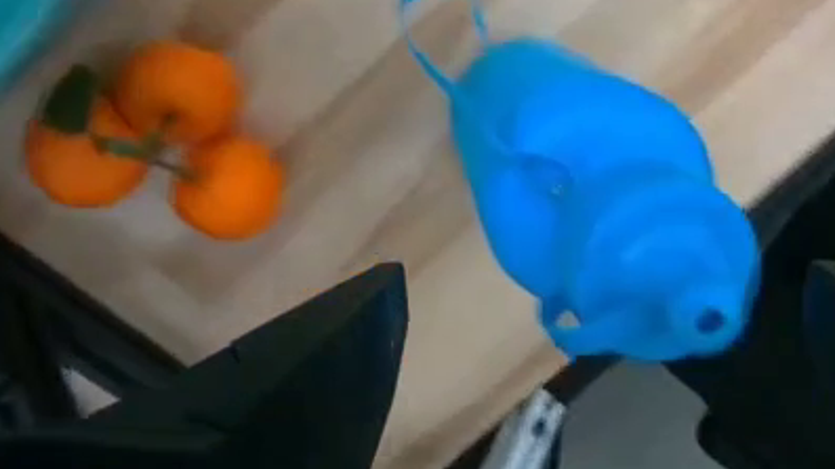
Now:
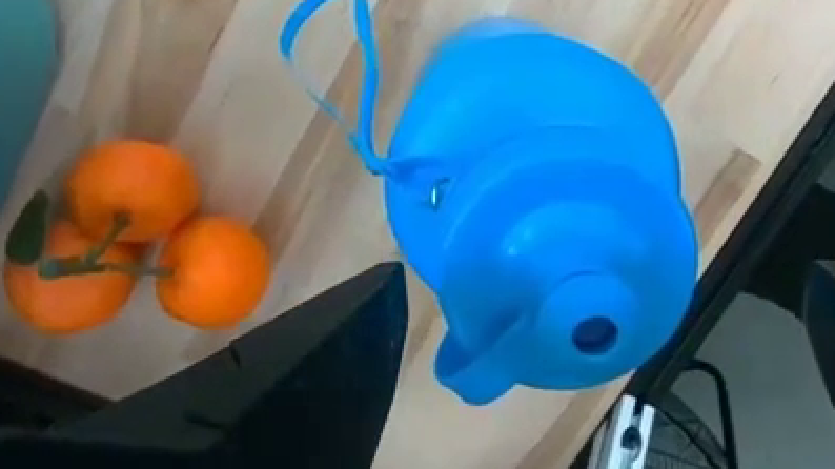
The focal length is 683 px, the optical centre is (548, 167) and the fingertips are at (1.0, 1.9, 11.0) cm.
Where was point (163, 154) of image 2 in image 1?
[221, 68]
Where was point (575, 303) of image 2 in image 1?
[698, 299]
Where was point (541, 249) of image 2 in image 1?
[663, 253]
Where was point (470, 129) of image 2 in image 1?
[569, 143]
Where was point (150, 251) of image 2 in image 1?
[171, 146]
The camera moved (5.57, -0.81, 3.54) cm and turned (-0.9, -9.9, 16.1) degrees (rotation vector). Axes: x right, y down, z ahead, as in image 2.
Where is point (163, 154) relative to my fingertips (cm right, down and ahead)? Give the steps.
Match in image 1: (221, 68)
Lens distortion: small
Without the rotation = (221, 68) rotated by (0.9, 9.9, -16.1) degrees = (340, 137)
Disparity in x = 340 - 163 = 177 px
Pixels from centre = 340 - 548 = -208 px
Depth = (focal length * move right - pixels from centre * move ahead) / disparity = (683 * 5.57 - (-208) * 3.54) / 177 = (3804.31 - (-736.32)) / 177 = 4540.63 / 177 = 25.7 cm
Right of the camera: about -14.7 cm
Down from the camera: about -0.5 cm
From the fingertips = (right, down, depth) - fingertips = (-14.7, -0.5, 25.7) - (1.0, 1.9, 11.0) = (-15.7, -2.4, 14.7) cm
If I closed now, would that point be between the fingertips? no
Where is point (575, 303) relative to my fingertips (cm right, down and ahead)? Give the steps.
Match in image 1: (698, 299)
Lens distortion: small
Without the rotation = (698, 299) rotated by (0.9, 9.9, -16.1) degrees = (858, 229)
Disparity in x = 858 - 575 = 283 px
Pixels from centre = 858 - 548 = 310 px
Depth = (focal length * move right - pixels from centre * move ahead) / disparity = (683 * 5.57 - 310 * 3.54) / 283 = (3804.31 - 1097.4) / 283 = 2706.91 / 283 = 9.6 cm
Right of the camera = (x - centre x) * depth / focal length = (575 - 548) * 9.6 / 683 = 0.4 cm
Down from the camera = (y - centre y) * depth / focal length = (303 - 167) * 9.6 / 683 = 1.9 cm
From the fingertips = (right, down, depth) - fingertips = (0.4, 1.9, 9.6) - (1.0, 1.9, 11.0) = (-0.6, 0.0, -1.4) cm
If I closed now, would that point be between the fingertips? yes
